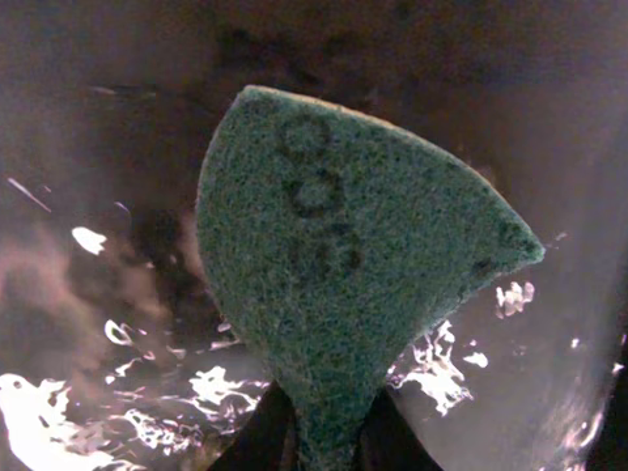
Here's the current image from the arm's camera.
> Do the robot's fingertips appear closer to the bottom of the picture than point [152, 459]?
no
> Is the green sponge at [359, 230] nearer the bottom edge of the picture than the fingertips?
no
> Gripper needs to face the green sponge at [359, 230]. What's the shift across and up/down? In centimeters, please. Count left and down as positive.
(-0.7, -4.1)
